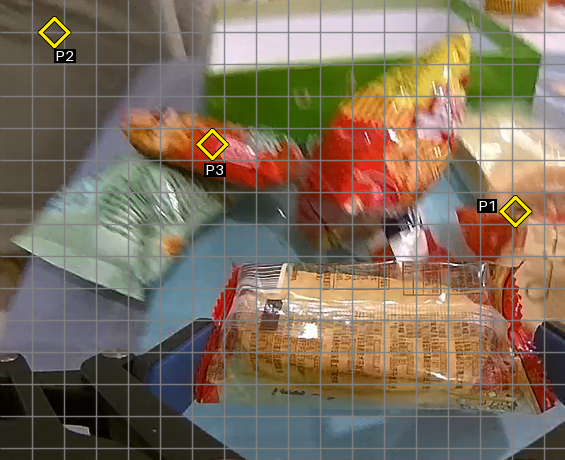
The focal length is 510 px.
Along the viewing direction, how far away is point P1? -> 26.1 centimeters
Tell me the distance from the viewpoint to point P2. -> 46.9 centimeters
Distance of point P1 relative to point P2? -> 47.2 centimeters
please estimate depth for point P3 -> 25.0 centimeters
